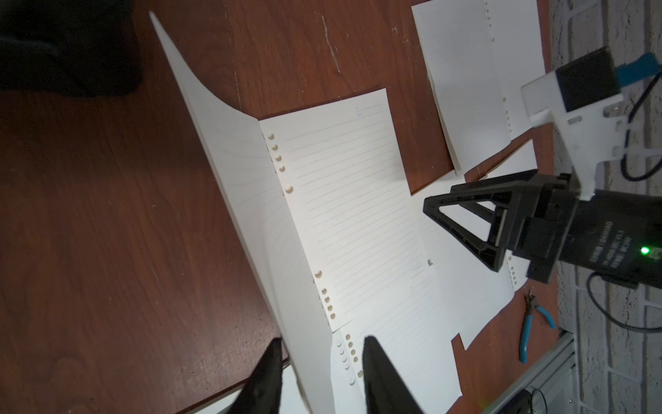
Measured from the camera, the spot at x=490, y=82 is 0.356 m away.
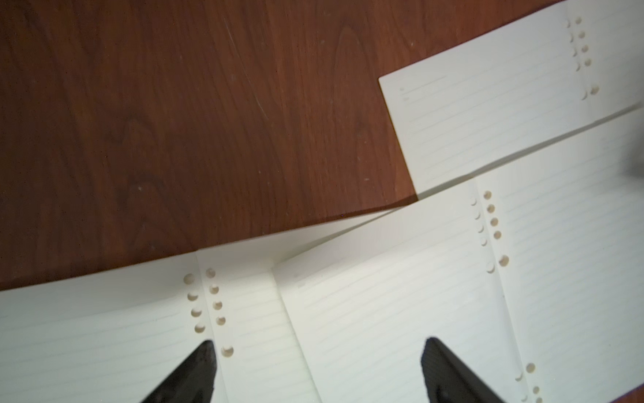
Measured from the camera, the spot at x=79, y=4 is 0.139 m away.
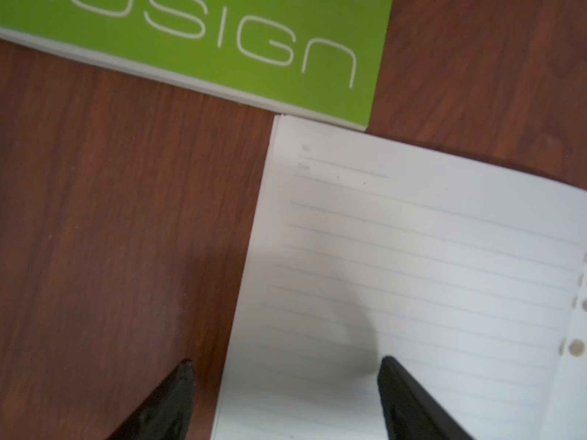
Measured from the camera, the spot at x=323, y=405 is 0.106 m away.
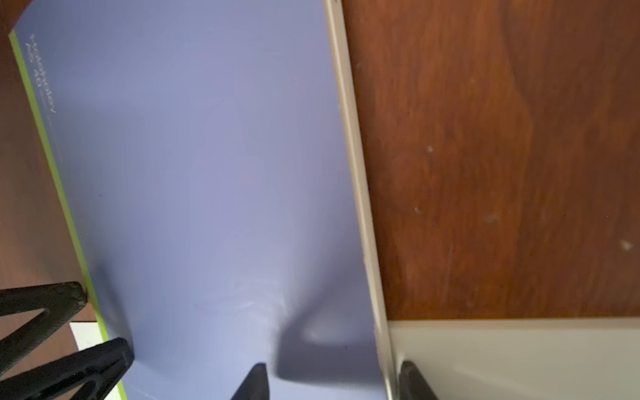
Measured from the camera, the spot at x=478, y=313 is 0.084 m away.
